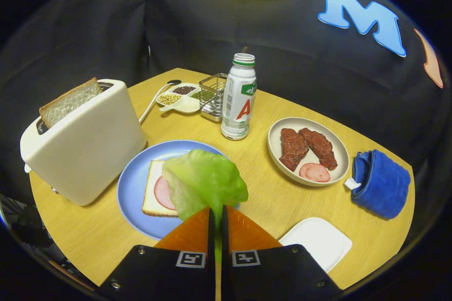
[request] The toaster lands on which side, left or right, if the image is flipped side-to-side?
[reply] Right
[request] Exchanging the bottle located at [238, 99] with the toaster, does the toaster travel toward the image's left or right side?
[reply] Right
